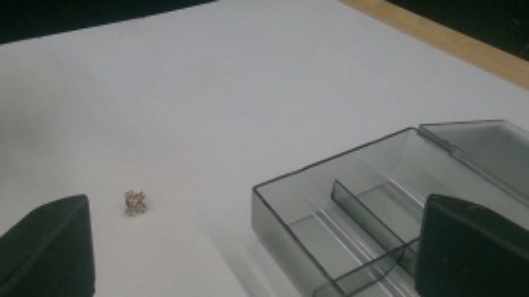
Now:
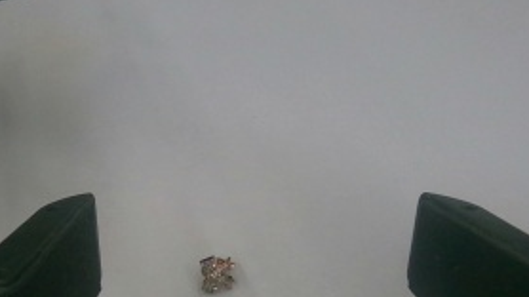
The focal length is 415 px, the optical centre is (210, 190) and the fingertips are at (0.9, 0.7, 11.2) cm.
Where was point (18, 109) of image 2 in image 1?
out of view
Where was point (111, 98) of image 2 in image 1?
[63, 115]
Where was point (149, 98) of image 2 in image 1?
[91, 114]
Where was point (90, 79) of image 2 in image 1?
[47, 103]
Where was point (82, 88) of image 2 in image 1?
[42, 109]
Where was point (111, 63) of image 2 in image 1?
[62, 93]
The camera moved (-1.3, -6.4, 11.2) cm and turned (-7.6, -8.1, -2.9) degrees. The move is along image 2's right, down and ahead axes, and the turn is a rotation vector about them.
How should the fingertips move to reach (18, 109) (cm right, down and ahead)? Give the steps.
In image 1: out of view, so can't triangulate
Depth ≈ 26.0 cm
Right of the camera = (x − centre x) × depth / focal length = (18 − 210) × 26.0 / 415 = -12.0 cm
Down from the camera = (y − centre y) × depth / focal length = (109 − 190) × 26.0 / 415 = -5.1 cm
Offset = (right, down, depth) − fingertips = (-12.0, -5.1, 26.0) − (0.9, 0.7, 11.2) = (-12.9, -5.8, 14.8) cm
Is that point where the fingertips would close? no
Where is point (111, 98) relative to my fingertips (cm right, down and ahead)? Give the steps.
In image 1: (63, 115)
Lens distortion: small
Without the rotation = (63, 115) rotated by (7.6, 8.1, 2.9) degrees = (128, 55)
Disparity in y = 55 − 98 = -43 px
Pixels from centre = 55 − 190 = -135 px
Depth = (focal length × move down − pixels from centre × move ahead) / disparity = (415 × (-6.4) − (-135) × 11.2) / (-43) = (-2656 − (-1512)) / (-43) = -1144 / (-43) = 26.6 cm
Right of the camera = (x − centre x) × depth / focal length = (111 − 210) × 26.6 / 415 = -6.3 cm
Down from the camera = (y − centre y) × depth / focal length = (98 − 190) × 26.6 / 415 = -5.9 cm
Offset = (right, down, depth) − fingertips = (-6.3, -5.9, 26.6) − (0.9, 0.7, 11.2) = (-7.2, -6.6, 15.4) cm
Is that point where the fingertips would close? no
